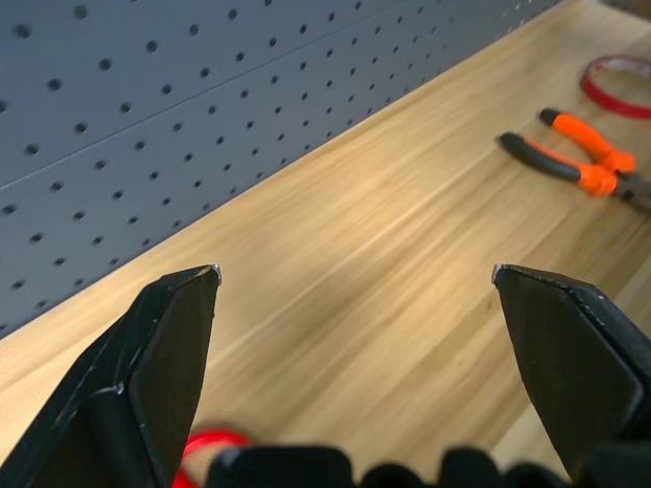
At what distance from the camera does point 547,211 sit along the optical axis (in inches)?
13.29

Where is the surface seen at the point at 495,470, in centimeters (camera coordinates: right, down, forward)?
(2.1, 2.8, 5.1)

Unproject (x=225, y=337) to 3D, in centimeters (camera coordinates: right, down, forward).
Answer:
(-6.5, 6.1, 27.0)

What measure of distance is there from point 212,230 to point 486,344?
211mm

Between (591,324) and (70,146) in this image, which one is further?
(70,146)

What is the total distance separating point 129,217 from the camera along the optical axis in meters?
0.274

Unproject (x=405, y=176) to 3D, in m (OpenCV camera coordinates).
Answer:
(0.068, -0.057, 0.351)

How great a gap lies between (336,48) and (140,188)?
0.561 ft

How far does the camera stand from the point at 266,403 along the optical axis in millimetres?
250

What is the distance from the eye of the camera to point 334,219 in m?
0.324

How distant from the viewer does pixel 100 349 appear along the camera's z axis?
0.216 ft

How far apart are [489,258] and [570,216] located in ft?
0.283

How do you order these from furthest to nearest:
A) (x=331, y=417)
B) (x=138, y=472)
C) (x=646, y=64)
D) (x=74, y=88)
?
(x=646, y=64)
(x=331, y=417)
(x=74, y=88)
(x=138, y=472)

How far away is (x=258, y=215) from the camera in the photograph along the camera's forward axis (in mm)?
323

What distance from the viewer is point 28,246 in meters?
0.237

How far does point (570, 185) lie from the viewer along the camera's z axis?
0.353 m

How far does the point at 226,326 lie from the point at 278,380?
5.0 cm

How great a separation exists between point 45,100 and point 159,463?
0.192m

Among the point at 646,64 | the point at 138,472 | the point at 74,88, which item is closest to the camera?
the point at 138,472

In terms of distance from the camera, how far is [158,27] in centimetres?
20.5

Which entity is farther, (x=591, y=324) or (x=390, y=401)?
(x=390, y=401)

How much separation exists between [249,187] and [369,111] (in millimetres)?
137

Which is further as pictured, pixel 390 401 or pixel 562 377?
pixel 390 401
